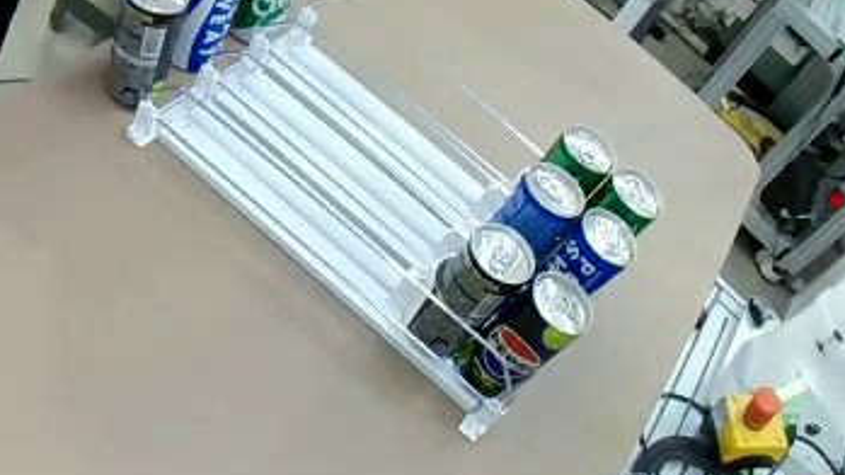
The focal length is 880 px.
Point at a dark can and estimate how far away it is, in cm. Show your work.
Location: (487, 272)
Opposite edges: (443, 261), (492, 311)
Span in pixels = √((492 - 443)² + (311 - 261)²) = 70 px
Real span ≈ 5.2 cm
Depth = focal length × real span / span in pixels = 880 × 5.2 / 70 = 65.4 cm
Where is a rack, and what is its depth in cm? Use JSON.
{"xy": [364, 187], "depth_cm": 76.5}
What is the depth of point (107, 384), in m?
0.59
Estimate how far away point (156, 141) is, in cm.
71.7
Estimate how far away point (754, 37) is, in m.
1.99
